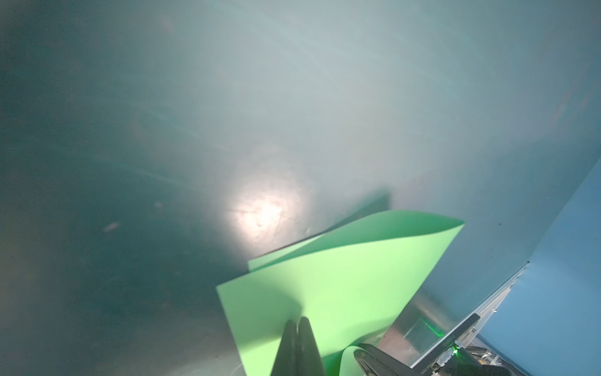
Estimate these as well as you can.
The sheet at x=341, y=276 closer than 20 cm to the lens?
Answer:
yes
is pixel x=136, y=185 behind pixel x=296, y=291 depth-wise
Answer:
no
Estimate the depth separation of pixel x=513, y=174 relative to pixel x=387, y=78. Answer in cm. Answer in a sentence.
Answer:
Subtracting the depth of pixel x=387, y=78 from that of pixel x=513, y=174 gives 9.2 cm.
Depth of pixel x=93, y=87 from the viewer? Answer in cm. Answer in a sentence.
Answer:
The scene depth at pixel x=93, y=87 is 3.4 cm.
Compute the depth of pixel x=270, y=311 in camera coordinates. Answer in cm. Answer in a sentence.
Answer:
The z-distance from the camera to pixel x=270, y=311 is 8.2 cm.
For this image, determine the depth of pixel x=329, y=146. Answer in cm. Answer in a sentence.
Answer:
Measured from the camera, pixel x=329, y=146 is 6.3 cm away.
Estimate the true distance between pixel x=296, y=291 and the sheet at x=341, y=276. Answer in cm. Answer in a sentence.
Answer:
Between pixel x=296, y=291 and the sheet at x=341, y=276, the distance is 2.1 cm.
